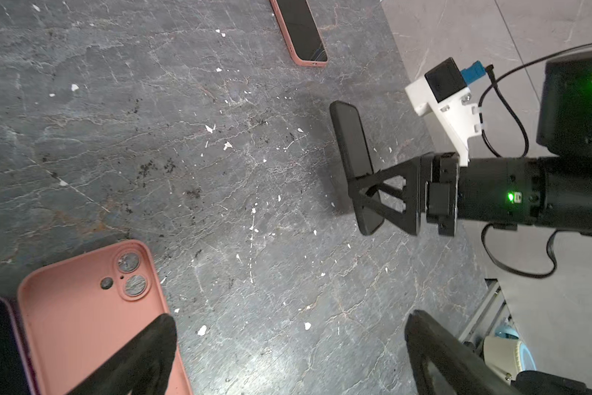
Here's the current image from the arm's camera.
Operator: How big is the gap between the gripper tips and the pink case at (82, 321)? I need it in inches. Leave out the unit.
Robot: 6.6
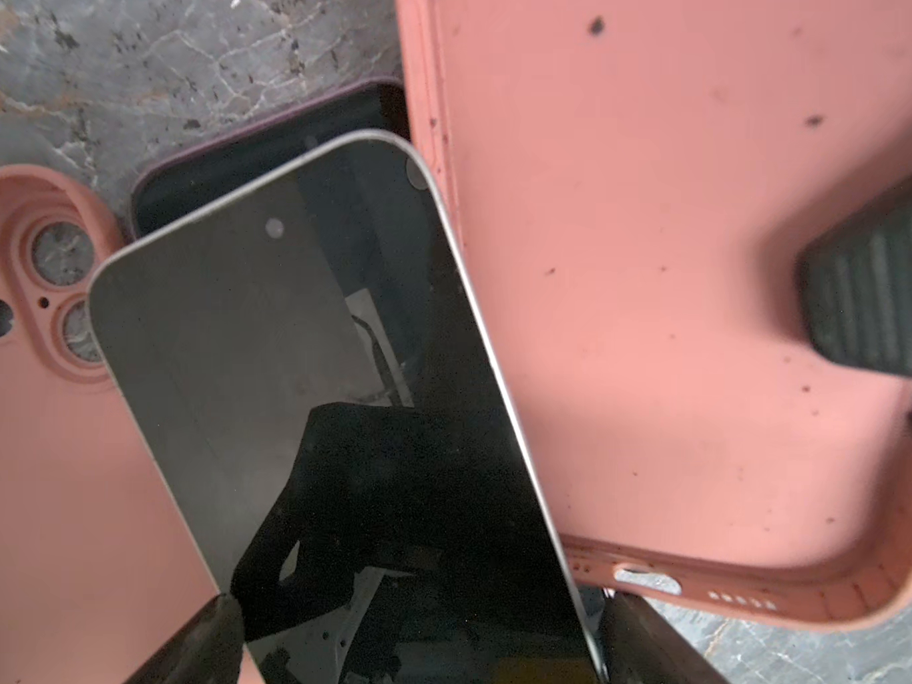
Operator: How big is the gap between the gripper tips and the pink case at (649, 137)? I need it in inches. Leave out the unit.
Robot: 3.7
